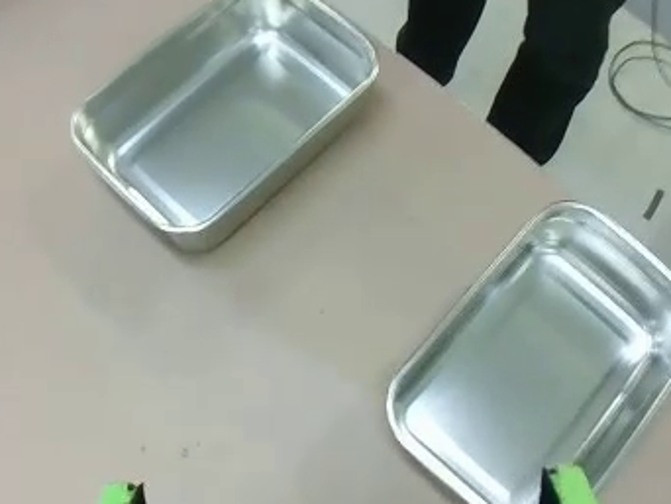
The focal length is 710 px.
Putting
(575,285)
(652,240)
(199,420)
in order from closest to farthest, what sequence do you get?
(199,420), (575,285), (652,240)

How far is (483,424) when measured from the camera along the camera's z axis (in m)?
0.424

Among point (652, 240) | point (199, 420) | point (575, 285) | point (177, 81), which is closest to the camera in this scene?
point (199, 420)

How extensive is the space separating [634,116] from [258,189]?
1.386 m

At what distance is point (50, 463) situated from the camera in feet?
1.328

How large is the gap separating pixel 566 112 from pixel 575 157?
0.316m

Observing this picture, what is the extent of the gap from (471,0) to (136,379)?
1017 millimetres

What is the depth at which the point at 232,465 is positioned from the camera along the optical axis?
40.9 centimetres

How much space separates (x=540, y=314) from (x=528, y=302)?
0.036 feet

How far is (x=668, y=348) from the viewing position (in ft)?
1.357

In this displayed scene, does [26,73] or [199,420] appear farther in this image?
[26,73]

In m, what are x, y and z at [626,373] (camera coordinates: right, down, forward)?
(0.192, 0.077, 0.435)

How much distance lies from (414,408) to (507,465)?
68mm

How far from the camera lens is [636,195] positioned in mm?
1484

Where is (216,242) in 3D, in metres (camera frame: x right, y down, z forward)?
(-0.075, -0.007, 0.448)

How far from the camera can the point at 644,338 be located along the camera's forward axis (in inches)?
17.27

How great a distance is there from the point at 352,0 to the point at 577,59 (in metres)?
0.778

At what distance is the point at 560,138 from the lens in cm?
133.3

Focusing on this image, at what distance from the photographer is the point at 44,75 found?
0.508 metres

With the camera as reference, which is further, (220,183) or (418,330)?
(220,183)

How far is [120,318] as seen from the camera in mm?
441

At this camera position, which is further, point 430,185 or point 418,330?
point 430,185

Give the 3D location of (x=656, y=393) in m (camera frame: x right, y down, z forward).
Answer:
(0.189, 0.080, 0.383)
